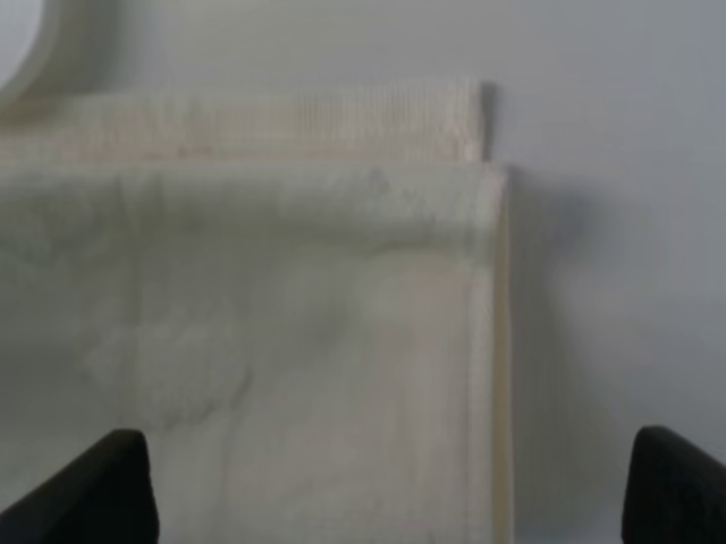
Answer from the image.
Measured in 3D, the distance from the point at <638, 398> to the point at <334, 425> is 0.086 metres.
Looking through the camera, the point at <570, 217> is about 0.194 metres away.
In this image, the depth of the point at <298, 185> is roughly 0.201 metres.
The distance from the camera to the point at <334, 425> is 0.202 metres.
